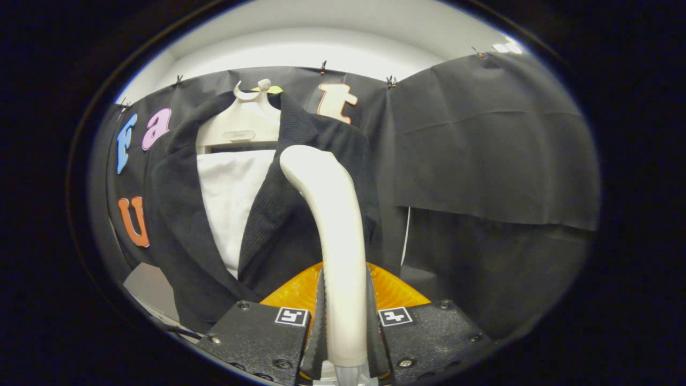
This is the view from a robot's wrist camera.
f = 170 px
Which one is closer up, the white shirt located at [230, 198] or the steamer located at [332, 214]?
The steamer.
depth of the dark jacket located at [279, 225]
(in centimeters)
Approximately 18 cm.
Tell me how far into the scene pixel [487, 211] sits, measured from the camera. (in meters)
Approximately 0.38 m.
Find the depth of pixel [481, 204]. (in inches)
Approximately 16 in.
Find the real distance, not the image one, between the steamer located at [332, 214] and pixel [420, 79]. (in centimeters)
Approximately 79 cm.
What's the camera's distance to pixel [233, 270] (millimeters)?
Approximately 156 mm.
